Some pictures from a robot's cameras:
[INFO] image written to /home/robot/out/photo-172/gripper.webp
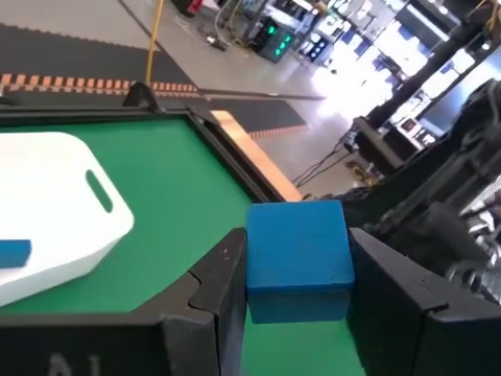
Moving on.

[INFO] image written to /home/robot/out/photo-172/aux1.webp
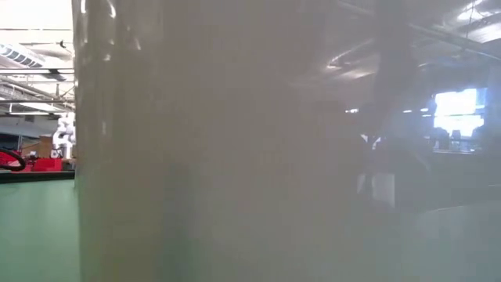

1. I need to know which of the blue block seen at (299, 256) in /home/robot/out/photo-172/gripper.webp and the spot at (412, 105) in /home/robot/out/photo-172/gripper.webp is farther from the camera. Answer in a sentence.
The spot at (412, 105) in /home/robot/out/photo-172/gripper.webp is more distant.
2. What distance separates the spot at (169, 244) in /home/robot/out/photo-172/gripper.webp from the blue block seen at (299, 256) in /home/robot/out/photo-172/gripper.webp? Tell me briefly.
Just about 0.388 metres.
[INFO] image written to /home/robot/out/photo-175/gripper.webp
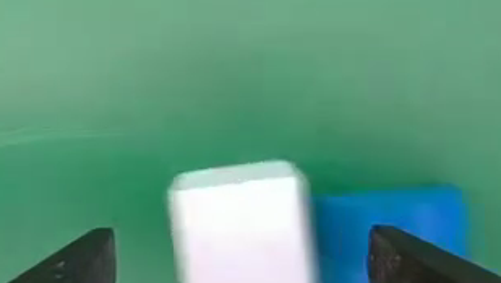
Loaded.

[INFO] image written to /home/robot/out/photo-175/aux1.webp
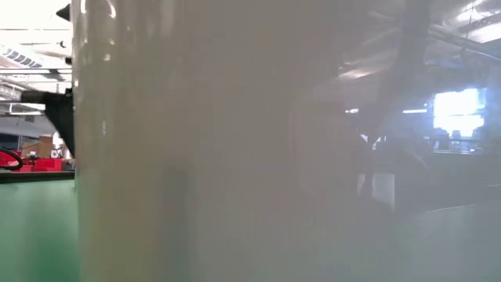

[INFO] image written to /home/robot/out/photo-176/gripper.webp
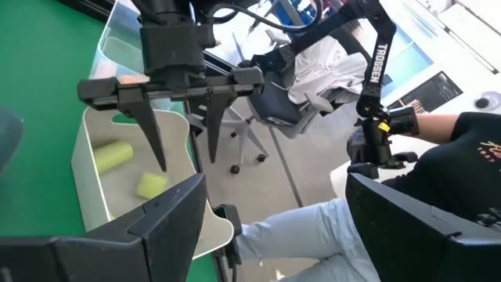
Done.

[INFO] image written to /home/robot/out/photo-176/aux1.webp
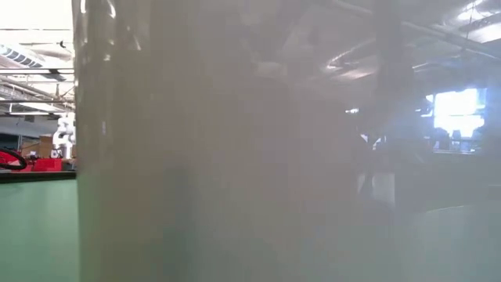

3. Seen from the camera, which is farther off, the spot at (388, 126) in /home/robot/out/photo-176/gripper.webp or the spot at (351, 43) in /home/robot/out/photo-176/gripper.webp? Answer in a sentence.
I think the spot at (351, 43) in /home/robot/out/photo-176/gripper.webp.
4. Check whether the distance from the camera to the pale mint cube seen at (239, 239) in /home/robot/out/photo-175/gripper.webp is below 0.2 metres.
Yes.
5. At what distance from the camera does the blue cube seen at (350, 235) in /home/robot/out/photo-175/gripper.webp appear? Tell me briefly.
Roughly 0.130 metres.
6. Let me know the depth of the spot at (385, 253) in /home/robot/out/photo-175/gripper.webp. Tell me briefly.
0.100 metres from the camera.
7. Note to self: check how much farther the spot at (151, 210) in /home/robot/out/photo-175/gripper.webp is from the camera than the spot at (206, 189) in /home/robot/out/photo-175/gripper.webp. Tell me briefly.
Roughly 0.024 metres.
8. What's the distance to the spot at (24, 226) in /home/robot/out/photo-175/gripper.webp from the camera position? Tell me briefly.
Estimated at 0.138 metres.
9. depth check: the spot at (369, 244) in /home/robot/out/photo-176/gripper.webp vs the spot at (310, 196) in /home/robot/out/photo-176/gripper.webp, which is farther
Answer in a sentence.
The spot at (310, 196) in /home/robot/out/photo-176/gripper.webp, it's more distant.
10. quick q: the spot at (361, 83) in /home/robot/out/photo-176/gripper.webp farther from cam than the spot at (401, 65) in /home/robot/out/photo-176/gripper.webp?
No.
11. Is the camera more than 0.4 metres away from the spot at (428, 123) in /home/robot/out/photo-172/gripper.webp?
Yes.
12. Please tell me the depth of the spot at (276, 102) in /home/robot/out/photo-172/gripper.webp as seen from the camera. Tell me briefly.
Roughly 3.634 metres from the viewpoint.
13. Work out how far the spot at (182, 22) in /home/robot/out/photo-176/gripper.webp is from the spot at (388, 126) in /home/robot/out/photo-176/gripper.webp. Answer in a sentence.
It's about 0.535 metres.
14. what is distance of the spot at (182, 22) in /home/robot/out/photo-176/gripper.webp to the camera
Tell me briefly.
About 0.210 metres from the camera.
